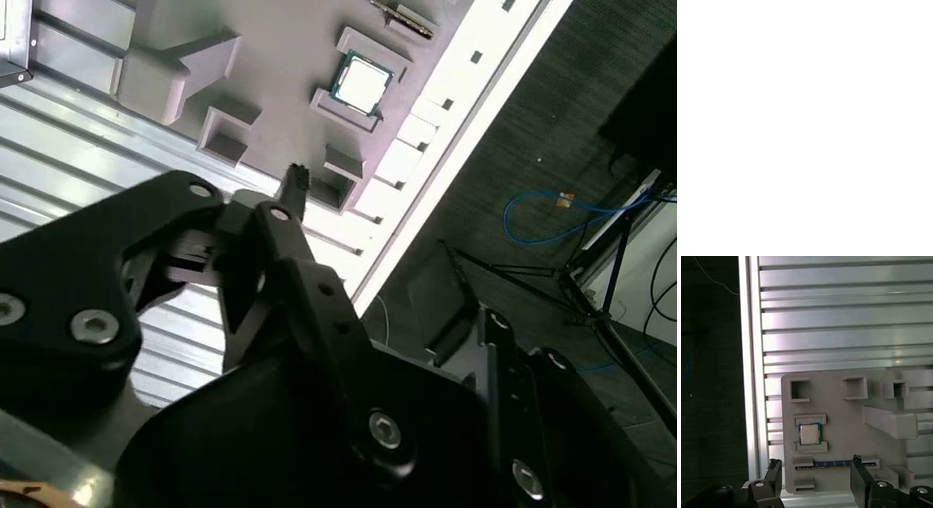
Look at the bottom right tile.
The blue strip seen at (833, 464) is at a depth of 0.352 metres.
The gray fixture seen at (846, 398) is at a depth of 0.336 metres.
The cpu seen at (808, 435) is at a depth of 0.354 metres.
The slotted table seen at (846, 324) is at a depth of 0.386 metres.
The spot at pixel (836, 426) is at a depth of 0.370 metres.
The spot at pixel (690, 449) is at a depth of 1.182 metres.
